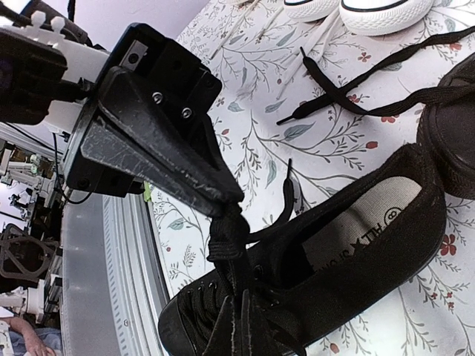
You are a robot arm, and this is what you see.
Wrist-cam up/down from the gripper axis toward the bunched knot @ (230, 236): up
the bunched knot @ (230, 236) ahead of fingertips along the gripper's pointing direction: 0.7 cm
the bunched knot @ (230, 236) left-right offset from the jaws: 0.4 cm left
